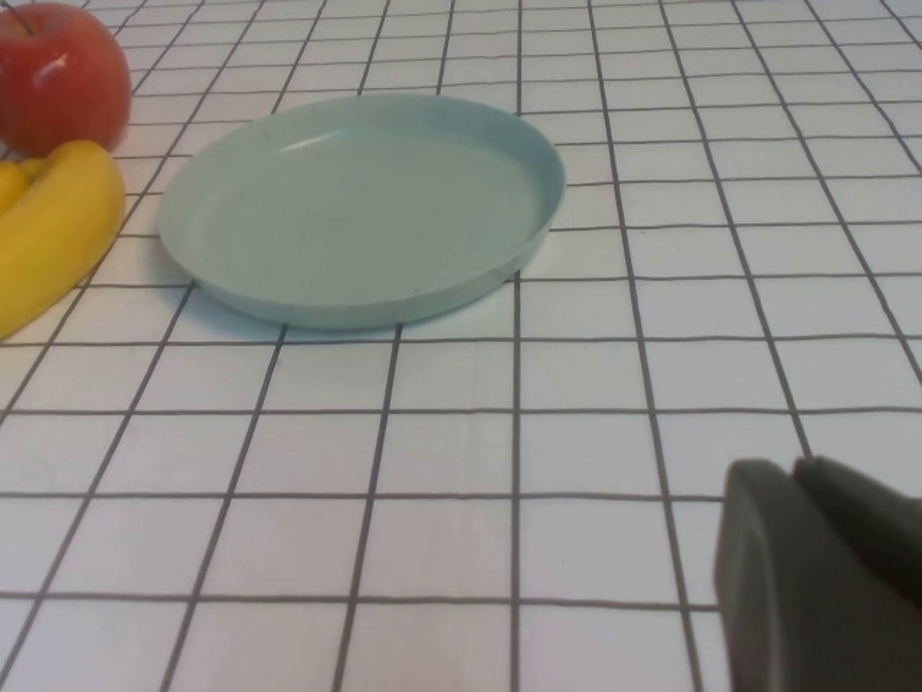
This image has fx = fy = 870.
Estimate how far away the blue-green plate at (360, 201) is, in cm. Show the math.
Real size ≈ 18.2 cm
Edge pixels: (157, 227), (562, 198)
Apparent size = sqrt((562 - 157)^2 + (227 - 198)^2) = 406 px
Distance from the camera = focal length * real size / apparent size = 870 * 18.2 / 406 = 39.0 cm
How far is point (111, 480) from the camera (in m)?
0.300
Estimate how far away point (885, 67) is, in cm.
51.4
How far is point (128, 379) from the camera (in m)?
0.339
